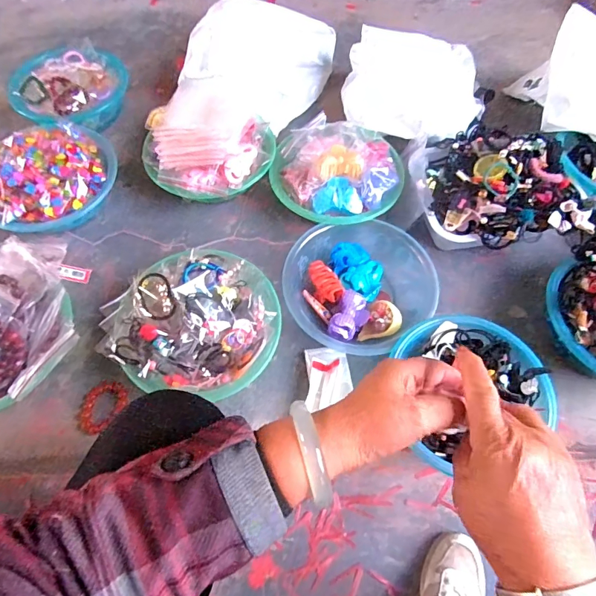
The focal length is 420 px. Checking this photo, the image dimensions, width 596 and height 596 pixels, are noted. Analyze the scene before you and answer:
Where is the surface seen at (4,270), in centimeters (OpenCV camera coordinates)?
(-42.1, -3.9, 59.9)

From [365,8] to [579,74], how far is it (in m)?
0.680

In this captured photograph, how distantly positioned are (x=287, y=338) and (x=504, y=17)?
124.1 cm

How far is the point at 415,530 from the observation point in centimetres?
72.1

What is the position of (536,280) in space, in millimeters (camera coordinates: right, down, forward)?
(408, -30, 714)

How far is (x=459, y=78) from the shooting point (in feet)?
2.940

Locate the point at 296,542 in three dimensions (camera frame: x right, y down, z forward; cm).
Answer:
(-0.2, 41.9, 71.7)

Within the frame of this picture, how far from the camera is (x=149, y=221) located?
2.615ft

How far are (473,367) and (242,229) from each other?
571 mm

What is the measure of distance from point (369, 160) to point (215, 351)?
0.414m

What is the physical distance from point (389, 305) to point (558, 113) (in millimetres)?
521

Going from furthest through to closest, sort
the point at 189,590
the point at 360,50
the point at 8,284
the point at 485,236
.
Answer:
the point at 360,50
the point at 485,236
the point at 8,284
the point at 189,590

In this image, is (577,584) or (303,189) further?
(303,189)

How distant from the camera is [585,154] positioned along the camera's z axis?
0.790 meters

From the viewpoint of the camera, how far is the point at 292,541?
718 millimetres

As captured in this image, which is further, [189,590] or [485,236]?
[485,236]

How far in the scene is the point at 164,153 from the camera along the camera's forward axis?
70.9cm

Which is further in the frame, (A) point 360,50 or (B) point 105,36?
(B) point 105,36

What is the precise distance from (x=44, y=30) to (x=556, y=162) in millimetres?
1319

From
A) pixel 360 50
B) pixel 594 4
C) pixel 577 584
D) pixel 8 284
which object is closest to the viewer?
pixel 577 584

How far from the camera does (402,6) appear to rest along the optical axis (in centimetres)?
119.2

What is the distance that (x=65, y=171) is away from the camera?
0.705 m

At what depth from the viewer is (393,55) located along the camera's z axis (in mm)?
879
